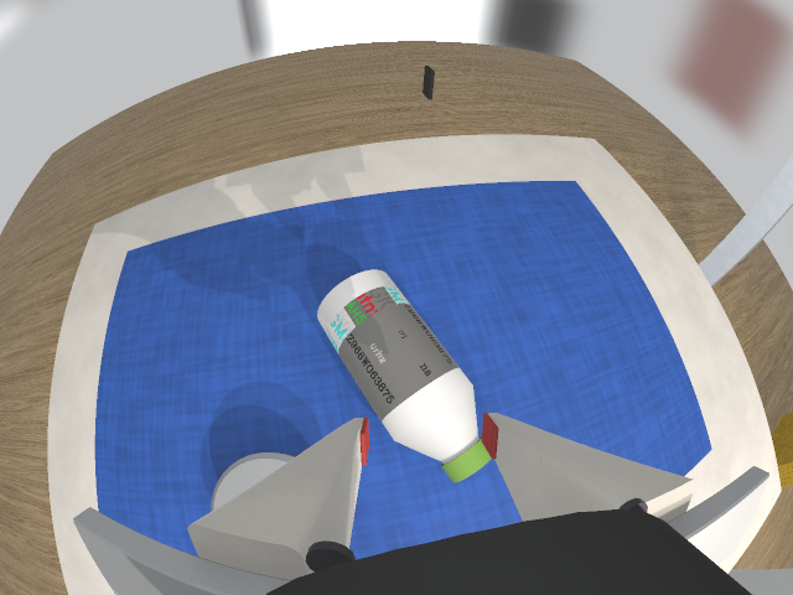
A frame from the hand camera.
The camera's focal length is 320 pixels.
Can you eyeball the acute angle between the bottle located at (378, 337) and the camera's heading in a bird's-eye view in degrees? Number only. 36
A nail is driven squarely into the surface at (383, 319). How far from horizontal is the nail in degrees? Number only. 87
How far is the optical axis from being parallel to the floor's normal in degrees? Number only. 30
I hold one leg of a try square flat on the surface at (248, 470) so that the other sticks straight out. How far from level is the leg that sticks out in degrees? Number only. 90
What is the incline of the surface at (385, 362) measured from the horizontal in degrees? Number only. 22
